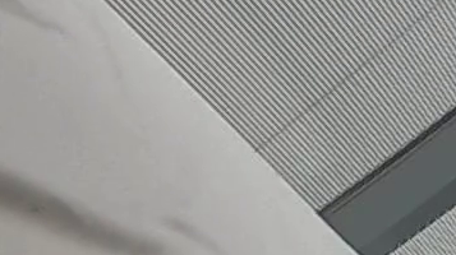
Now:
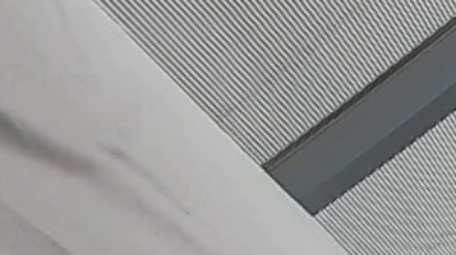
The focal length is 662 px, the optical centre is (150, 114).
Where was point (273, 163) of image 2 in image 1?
[332, 211]
